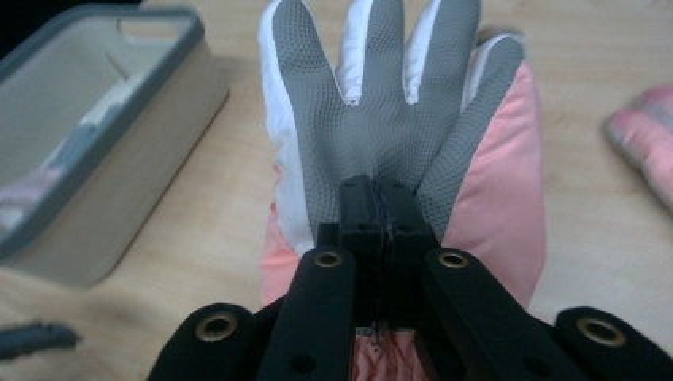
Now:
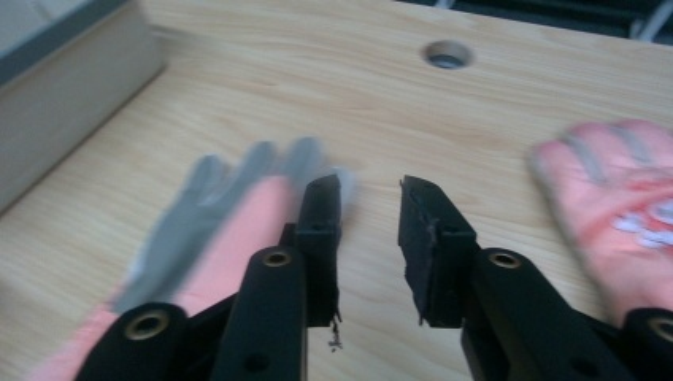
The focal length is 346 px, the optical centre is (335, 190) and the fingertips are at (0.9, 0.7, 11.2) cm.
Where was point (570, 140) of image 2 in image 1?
[642, 108]
